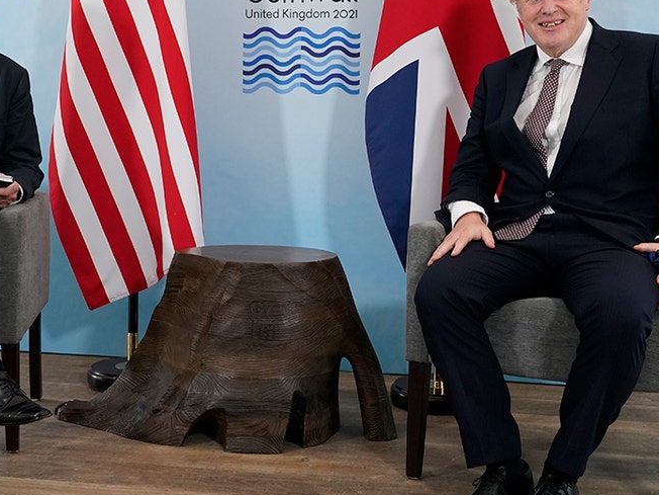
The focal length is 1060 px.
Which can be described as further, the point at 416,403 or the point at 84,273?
the point at 84,273

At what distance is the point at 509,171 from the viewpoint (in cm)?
285

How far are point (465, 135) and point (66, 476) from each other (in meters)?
1.40

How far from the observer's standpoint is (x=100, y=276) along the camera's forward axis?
3498 mm

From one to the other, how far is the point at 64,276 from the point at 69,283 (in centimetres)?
3

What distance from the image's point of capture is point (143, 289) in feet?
11.6

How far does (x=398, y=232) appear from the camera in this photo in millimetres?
3354

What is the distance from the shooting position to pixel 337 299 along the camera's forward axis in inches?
121

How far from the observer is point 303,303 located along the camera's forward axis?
299 cm

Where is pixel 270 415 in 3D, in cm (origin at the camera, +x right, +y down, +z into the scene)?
(-16, 46, 295)

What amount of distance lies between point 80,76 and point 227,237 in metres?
0.84

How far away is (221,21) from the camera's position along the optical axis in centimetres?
382

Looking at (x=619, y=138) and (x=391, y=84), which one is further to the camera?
(x=391, y=84)

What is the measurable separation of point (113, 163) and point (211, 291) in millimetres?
722

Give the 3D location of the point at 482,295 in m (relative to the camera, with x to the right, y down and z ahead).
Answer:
(0.37, 0.11, 2.61)

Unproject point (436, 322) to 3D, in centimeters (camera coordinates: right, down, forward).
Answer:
(26, 18, 260)

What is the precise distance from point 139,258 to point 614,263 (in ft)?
5.27

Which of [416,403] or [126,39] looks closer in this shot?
[416,403]

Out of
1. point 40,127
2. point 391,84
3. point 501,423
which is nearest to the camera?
point 501,423

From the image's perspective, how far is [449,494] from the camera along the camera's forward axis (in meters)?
2.67

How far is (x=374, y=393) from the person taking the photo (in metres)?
3.11

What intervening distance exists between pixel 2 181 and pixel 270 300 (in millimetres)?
810

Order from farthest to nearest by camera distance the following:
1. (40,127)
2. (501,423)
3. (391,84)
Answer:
(40,127) > (391,84) > (501,423)
